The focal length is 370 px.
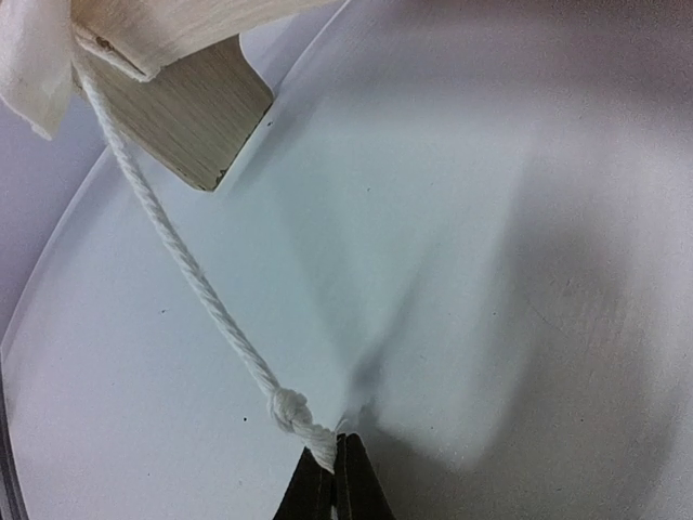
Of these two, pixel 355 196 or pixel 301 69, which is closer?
pixel 355 196

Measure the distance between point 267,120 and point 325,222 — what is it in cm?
9.6

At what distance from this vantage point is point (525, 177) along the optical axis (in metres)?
0.108

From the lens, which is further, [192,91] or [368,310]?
[192,91]

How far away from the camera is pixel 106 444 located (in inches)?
5.99

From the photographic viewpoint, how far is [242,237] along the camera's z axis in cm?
16.4

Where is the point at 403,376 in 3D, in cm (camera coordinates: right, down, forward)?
(1.8, 3.3, 10.1)

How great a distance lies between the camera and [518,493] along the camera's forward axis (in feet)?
0.233

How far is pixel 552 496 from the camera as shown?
66 mm

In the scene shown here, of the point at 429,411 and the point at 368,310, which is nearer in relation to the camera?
the point at 429,411

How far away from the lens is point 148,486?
0.127 meters

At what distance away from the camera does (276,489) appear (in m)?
0.102

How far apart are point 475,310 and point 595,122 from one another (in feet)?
0.262

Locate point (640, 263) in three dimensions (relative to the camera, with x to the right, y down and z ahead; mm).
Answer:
(82, 1, 78)

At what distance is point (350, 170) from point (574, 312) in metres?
0.100

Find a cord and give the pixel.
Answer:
(185, 261)

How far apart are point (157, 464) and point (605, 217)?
0.189m

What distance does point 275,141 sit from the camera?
0.187 meters
